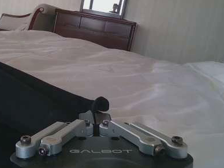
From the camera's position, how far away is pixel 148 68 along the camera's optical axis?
97.8 cm

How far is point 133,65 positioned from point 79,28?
2.28m

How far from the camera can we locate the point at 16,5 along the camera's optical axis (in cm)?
365.7

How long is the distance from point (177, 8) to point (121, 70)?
2857mm

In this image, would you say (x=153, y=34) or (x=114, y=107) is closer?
(x=114, y=107)

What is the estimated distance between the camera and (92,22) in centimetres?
304.7

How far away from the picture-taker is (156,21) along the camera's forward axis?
3.39m

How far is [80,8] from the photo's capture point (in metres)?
3.43

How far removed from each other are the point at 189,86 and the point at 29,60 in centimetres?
50.5

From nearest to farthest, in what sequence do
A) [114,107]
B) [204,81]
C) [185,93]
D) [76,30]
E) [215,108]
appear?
1. [114,107]
2. [215,108]
3. [185,93]
4. [204,81]
5. [76,30]

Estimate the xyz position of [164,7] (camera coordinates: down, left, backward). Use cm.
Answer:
(-112.0, -76.4, -332.5)

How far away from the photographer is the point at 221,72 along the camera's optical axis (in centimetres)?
107.1

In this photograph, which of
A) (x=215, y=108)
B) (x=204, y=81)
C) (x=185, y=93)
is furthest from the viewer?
(x=204, y=81)

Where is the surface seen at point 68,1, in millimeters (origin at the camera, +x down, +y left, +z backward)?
(-1327, 701, -3511)

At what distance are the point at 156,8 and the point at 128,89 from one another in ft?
9.93

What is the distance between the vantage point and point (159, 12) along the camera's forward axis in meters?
3.35

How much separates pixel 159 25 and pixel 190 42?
19.87 inches

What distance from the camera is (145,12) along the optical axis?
11.097 ft

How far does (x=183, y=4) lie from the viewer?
3281 millimetres

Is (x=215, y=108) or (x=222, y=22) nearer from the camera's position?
(x=215, y=108)

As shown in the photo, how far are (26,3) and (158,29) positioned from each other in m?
2.23

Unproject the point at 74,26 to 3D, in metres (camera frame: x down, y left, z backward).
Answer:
(-0.806, 0.524, -3.104)

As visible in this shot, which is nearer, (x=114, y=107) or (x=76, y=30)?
(x=114, y=107)
